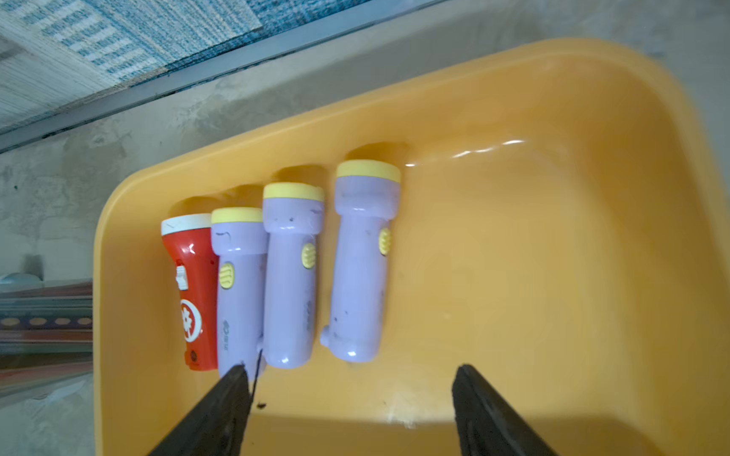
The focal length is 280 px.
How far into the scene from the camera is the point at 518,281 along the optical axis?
0.643 ft

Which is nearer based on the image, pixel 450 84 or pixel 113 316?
pixel 450 84

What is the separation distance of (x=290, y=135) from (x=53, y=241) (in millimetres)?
373

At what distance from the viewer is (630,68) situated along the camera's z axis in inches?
4.94

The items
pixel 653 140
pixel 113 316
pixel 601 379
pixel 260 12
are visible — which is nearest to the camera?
pixel 653 140

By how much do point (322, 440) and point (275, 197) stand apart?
176 mm

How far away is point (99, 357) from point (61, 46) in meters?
0.299

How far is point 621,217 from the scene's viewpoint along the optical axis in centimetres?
16.7

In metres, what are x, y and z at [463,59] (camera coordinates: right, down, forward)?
(0.073, -0.118, 0.217)

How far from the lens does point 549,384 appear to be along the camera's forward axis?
18.8cm

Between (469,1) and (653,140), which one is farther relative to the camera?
(469,1)

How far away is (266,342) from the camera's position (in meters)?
0.200

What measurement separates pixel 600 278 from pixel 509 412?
0.499ft

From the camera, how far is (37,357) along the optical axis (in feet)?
0.663

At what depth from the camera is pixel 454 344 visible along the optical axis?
0.203 meters

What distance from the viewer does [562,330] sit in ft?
0.617

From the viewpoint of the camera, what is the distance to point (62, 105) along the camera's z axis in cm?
35.4

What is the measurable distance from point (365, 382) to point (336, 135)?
167 mm

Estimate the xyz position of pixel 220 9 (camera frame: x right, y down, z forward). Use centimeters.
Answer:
(-13.6, -19.1, 25.8)

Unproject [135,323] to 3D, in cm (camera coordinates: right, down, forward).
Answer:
(-18.2, 7.1, 21.8)

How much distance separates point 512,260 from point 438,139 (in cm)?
9.1

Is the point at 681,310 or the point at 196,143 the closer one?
the point at 681,310

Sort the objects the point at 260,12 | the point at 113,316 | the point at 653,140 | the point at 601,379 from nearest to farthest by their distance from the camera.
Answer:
the point at 653,140
the point at 601,379
the point at 113,316
the point at 260,12
